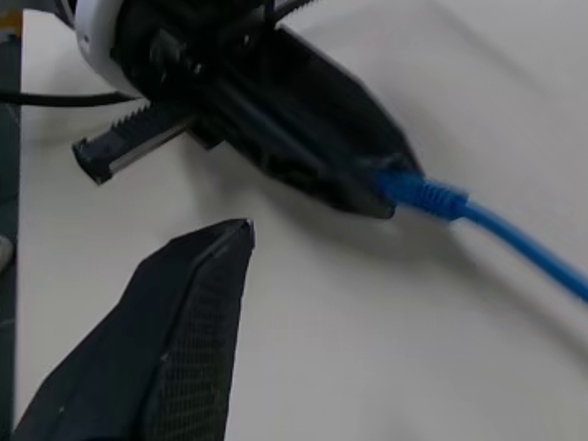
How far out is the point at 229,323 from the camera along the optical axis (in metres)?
0.091

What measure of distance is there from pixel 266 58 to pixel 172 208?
0.075 m

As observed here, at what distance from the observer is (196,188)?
0.251m

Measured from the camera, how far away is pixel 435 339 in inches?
7.58

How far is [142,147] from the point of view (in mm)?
207

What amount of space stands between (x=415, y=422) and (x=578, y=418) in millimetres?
44

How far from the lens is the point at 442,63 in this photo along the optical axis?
26.1 centimetres

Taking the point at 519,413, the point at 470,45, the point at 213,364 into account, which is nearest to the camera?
the point at 213,364

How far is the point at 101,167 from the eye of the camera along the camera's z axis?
0.674ft

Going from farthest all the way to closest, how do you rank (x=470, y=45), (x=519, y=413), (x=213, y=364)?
(x=470, y=45)
(x=519, y=413)
(x=213, y=364)

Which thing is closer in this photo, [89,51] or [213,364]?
[213,364]

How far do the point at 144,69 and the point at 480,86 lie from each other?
0.127 metres

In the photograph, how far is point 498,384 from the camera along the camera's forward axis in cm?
18.1

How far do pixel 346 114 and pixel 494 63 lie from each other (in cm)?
9.6

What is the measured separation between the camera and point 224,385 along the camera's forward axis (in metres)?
0.087

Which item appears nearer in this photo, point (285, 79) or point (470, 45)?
point (285, 79)

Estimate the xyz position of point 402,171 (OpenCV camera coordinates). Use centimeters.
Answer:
(3.2, -1.4, 18.9)

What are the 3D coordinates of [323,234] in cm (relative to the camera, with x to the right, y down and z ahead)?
(1.1, 0.5, 22.3)

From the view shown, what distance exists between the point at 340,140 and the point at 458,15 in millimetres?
126

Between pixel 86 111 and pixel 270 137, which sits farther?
pixel 86 111

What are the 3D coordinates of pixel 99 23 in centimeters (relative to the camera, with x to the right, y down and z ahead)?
(-5.9, -6.1, 20.3)

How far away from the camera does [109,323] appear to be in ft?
0.239
